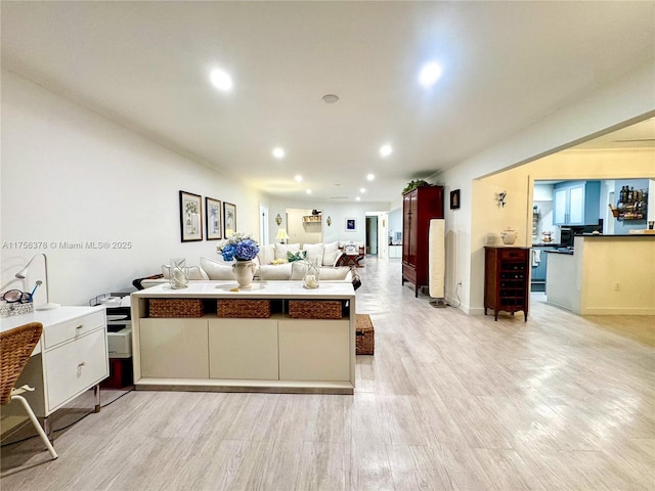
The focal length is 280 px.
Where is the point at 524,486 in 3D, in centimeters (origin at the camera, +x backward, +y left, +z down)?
(-142, -101, 124)

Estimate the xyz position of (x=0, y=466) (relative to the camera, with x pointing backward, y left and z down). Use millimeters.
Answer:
(-1537, 1826, 1237)

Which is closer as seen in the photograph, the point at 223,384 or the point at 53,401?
the point at 53,401

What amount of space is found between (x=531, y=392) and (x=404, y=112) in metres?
2.67

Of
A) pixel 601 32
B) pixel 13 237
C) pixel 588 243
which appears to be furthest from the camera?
pixel 588 243

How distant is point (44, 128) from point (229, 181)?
12.8 ft

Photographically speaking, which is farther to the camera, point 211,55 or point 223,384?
point 223,384

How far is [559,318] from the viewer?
4121 mm

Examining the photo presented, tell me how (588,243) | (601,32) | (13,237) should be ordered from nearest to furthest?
(601,32) < (13,237) < (588,243)

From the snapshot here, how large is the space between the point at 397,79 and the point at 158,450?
2944 millimetres

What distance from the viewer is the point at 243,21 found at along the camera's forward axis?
150 cm

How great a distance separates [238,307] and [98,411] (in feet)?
3.97

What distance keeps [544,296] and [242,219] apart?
271 inches

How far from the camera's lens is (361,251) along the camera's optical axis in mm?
11625

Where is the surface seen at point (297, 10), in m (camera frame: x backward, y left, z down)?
(-1.41, 0.15, -1.20)

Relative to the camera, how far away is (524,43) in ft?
5.39

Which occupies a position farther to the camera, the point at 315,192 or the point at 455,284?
the point at 315,192

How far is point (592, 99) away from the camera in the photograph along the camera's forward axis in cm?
221

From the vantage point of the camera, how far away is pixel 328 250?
7.91 metres

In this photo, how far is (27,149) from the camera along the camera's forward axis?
6.91 feet

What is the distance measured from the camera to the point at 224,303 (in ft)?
7.63

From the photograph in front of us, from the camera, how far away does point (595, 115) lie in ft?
7.20

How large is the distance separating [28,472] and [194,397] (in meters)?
0.91
